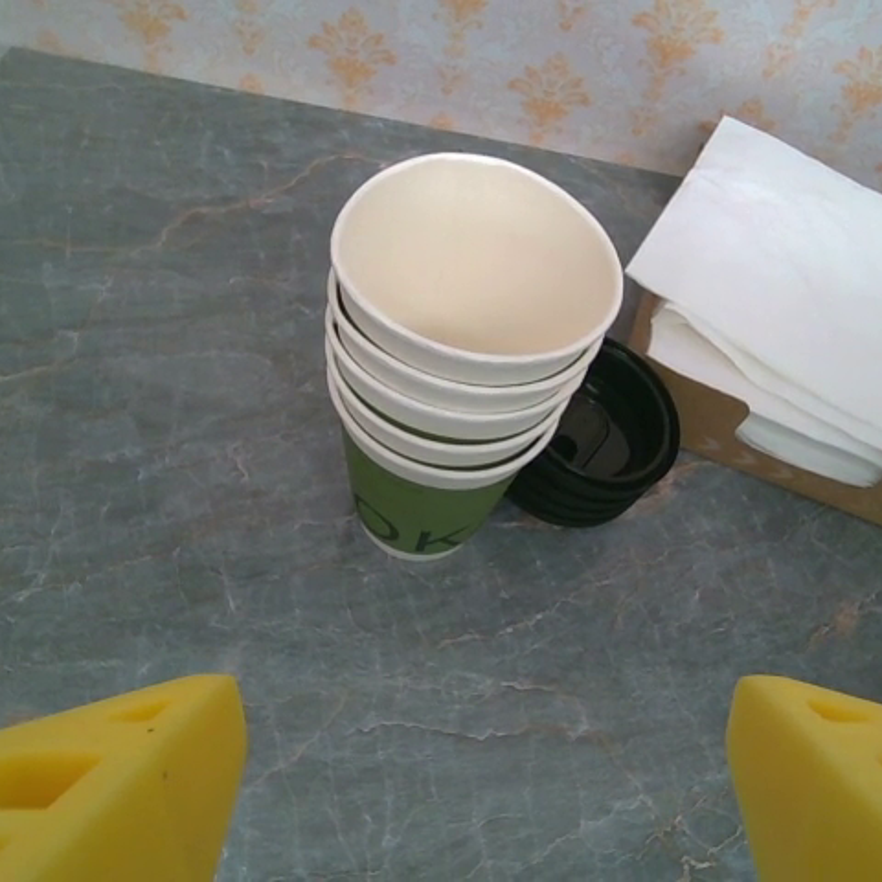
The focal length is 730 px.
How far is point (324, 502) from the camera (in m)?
0.35
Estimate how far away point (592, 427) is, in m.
0.36
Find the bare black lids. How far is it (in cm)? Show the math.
Pixel: (605, 441)
Edge pixels: (559, 525), (657, 376)
Size in the image = √((657 − 559)² + (525 − 376)²) = 178 px
Actual size ≈ 9.0 cm
Distance = focal length × actual size ÷ size in the image = 730 × 9.0 ÷ 178 = 36.9 cm
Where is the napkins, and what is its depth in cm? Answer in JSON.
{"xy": [835, 313], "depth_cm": 40.4}
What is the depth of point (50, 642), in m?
0.30
